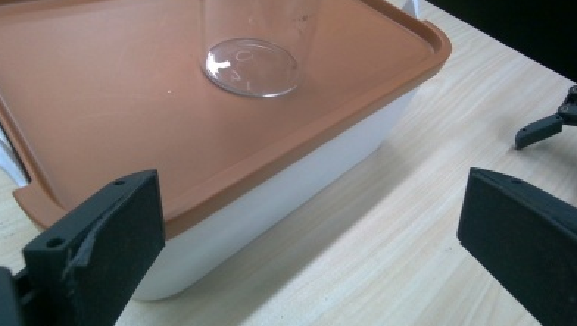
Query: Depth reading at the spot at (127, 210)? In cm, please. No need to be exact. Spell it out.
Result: seven centimetres
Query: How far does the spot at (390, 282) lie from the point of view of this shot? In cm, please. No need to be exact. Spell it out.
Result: twenty-one centimetres
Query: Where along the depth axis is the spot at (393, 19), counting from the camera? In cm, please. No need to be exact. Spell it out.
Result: twenty-four centimetres
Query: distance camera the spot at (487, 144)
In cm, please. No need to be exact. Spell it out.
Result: thirty-two centimetres
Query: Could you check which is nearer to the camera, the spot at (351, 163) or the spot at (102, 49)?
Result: the spot at (102, 49)
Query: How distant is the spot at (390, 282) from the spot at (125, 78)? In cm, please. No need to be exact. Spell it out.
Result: twenty centimetres
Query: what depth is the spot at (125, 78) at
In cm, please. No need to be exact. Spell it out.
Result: fifteen centimetres
